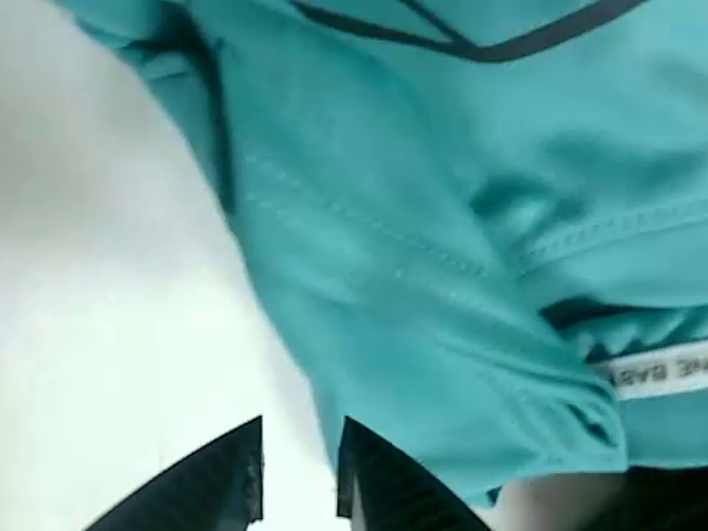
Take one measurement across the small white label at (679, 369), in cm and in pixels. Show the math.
True size ~ 1.1 cm
Edges: (675, 346), (683, 391)
Size in the image = sqrt((683 - 675)**2 + (391 - 346)**2) = 46 px
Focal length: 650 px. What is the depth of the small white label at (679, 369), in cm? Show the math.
Depth = focal length * true size / size in the image = 650 * 1.1 / 46 = 15.5 cm
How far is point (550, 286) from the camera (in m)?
0.15
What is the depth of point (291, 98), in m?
0.14
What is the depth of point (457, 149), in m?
0.14
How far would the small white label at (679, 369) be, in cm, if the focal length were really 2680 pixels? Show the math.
Depth = focal length * true size / size in the image = 2680 * 1.1 / 46 = 64.1 cm
